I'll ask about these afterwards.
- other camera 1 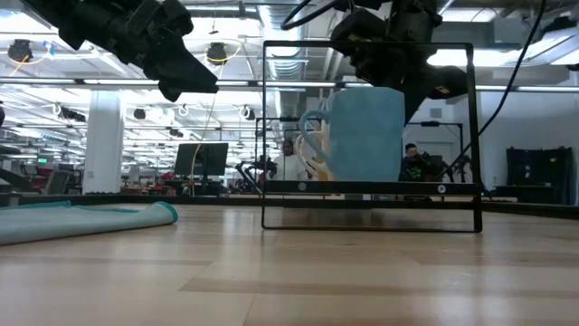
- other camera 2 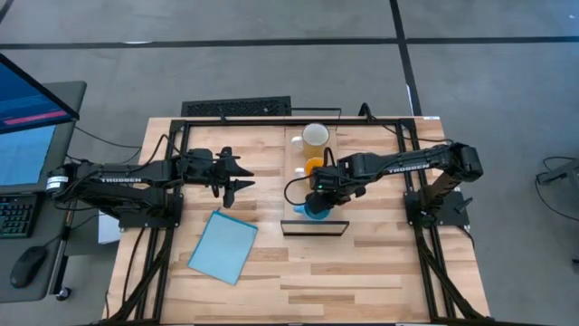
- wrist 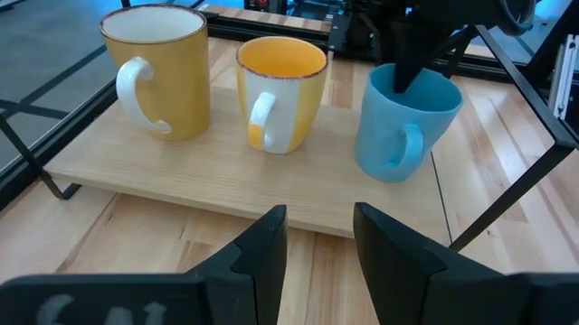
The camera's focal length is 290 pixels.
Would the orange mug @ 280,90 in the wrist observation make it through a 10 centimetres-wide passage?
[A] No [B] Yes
B
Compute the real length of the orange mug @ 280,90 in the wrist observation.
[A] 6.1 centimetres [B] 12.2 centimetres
B
